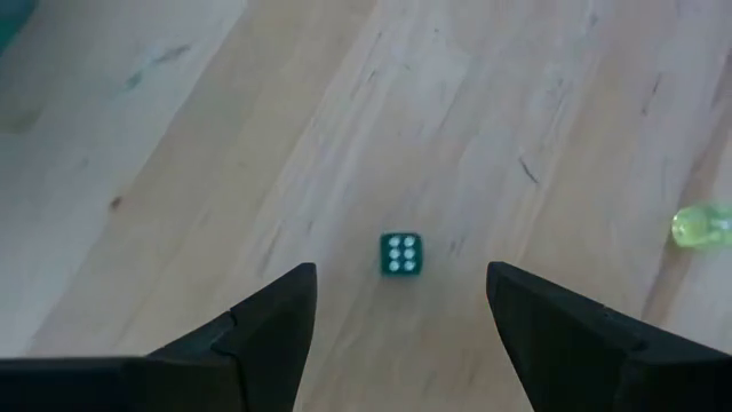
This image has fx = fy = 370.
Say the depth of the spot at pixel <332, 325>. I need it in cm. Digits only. 13
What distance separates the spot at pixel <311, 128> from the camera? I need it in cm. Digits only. 14
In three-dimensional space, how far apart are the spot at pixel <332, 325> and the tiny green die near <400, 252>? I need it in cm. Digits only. 3
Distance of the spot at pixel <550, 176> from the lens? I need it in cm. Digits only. 14
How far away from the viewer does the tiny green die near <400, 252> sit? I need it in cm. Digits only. 12
